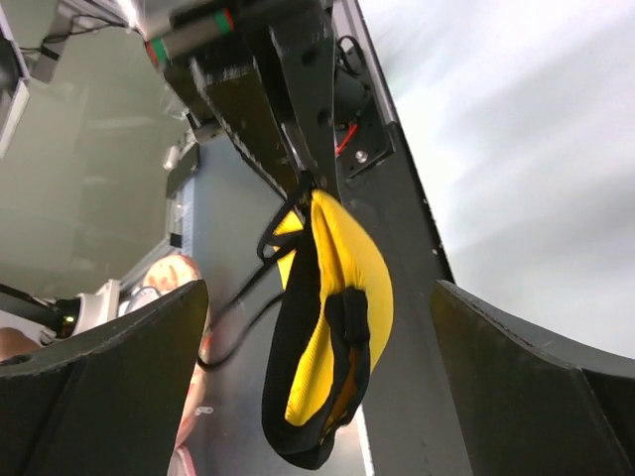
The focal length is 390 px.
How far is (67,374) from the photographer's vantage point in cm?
6.8

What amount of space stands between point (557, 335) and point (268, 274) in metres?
0.475

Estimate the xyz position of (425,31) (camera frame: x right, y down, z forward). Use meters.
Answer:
(0.123, -0.250, 0.459)

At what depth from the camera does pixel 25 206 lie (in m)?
1.331

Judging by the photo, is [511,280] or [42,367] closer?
[42,367]

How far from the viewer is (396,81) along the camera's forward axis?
471 mm

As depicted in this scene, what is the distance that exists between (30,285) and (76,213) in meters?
0.290

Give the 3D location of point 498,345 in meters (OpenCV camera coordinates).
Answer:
(0.042, 0.025, 0.092)

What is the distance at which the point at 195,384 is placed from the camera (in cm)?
53.7

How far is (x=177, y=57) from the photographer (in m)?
0.133

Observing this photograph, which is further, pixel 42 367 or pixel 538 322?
pixel 538 322

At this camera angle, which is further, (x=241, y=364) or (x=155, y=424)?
(x=241, y=364)

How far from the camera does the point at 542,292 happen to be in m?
0.295

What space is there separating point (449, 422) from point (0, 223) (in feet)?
5.105

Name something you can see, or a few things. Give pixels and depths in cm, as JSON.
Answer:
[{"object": "bra", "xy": [347, 288], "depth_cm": 14.6}]

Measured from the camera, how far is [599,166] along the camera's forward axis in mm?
290

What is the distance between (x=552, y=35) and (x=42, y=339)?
1.006m

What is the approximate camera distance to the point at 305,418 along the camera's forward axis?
16.8 centimetres
